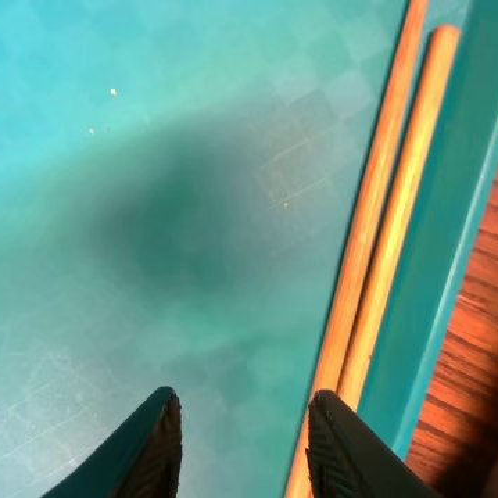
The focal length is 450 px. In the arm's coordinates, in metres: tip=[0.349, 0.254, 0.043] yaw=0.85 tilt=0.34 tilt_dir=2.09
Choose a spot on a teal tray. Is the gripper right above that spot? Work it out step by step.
Teal tray: pixel (70, 257)
Where the gripper would land: (225, 339)
Error right in the picture ≈ -0.048 m
Error up in the picture ≈ 0.027 m
Picture right, in the arm's axes = (cos(yaw), sin(yaw)) = (cos(0.85), sin(0.85)) = (0.660, 0.751)
Picture up, in the arm's axes = (-sin(yaw), cos(yaw)) = (-0.751, 0.660)
Move = error right × picture right + error up × picture up = -0.048 × (0.660, 0.751) + 0.027 × (-0.751, 0.660) = (-0.052, -0.018) m
Target = tip + move = (0.349, 0.254) + (-0.052, -0.018) = (0.297, 0.236) m
Distance to move = √((-0.052)² + (-0.018)²) = 0.055 m
Lined up (within 0.02 m)? 0.055 ≥ 0.02, so no
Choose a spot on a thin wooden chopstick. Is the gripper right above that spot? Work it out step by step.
Thin wooden chopstick: pixel (378, 172)
Where the gripper would land: (225, 339)
Error right in the picture ≈ 0.048 m
Error up in the picture ≈ 0.053 m
Picture right, in the arm's axes = (cos(yaw), sin(yaw)) = (cos(0.85), sin(0.85)) = (0.660, 0.751)
Picture up, in the arm's axes = (-sin(yaw), cos(yaw)) = (-0.751, 0.660)
Move = error right × picture right + error up × picture up = 0.048 × (0.660, 0.751) + 0.053 × (-0.751, 0.660) = (-0.008, 0.071) m
Target = tip + move = (0.349, 0.254) + (-0.008, 0.071) = (0.341, 0.325) m
Distance to move = √((-0.008)² + 0.071²) = 0.071 m
Lined up (within 0.02 m)? 0.071 ≥ 0.02, so no
